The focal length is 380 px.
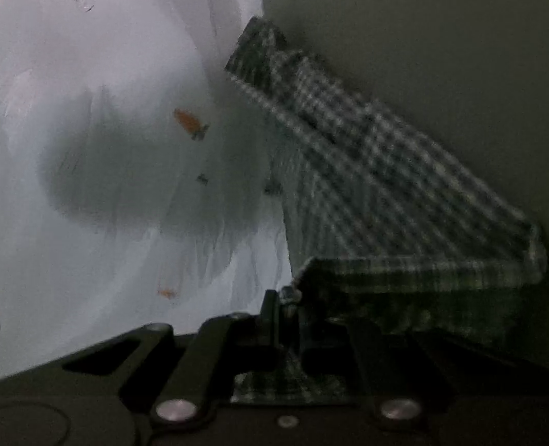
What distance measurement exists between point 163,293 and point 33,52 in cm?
56.9

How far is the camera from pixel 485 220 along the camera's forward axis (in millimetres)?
140

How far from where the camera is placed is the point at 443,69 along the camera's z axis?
0.164 meters

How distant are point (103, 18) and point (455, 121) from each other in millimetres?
492

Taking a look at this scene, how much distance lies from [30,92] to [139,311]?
0.545 meters

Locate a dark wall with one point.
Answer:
[489,3]

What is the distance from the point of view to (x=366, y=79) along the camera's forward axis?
256 millimetres

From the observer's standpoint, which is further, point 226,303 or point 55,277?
point 226,303

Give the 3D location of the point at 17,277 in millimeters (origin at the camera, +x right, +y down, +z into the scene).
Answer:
(-539, 119, 666)

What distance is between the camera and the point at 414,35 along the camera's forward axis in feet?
0.581

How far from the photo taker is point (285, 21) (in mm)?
418

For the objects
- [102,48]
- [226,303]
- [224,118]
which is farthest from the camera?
[226,303]

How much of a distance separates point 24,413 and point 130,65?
0.554m

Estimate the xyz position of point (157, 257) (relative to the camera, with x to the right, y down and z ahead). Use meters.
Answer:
(-0.239, 0.071, 0.755)

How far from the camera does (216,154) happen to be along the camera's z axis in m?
0.652

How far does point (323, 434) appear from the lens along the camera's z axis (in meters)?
0.053

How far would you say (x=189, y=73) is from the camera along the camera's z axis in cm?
54.5

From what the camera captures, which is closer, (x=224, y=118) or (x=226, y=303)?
(x=224, y=118)

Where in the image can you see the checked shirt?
(376,178)
